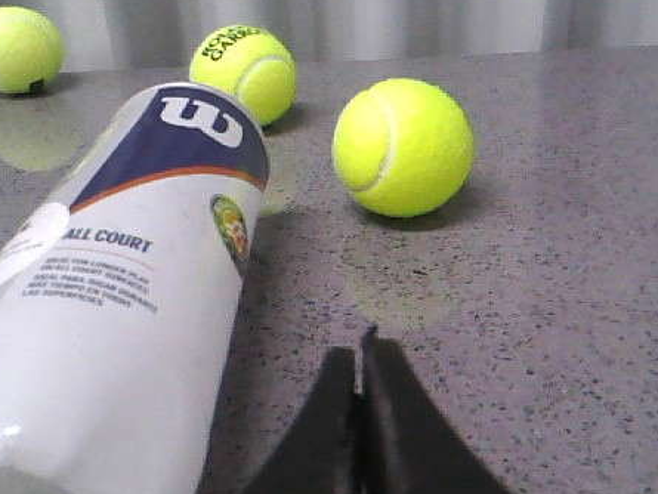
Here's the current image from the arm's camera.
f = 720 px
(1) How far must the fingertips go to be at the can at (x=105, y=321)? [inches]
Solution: 3.1 inches
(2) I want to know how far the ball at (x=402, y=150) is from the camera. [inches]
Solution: 12.4 inches
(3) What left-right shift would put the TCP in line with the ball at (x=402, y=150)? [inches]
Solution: 0.8 inches right
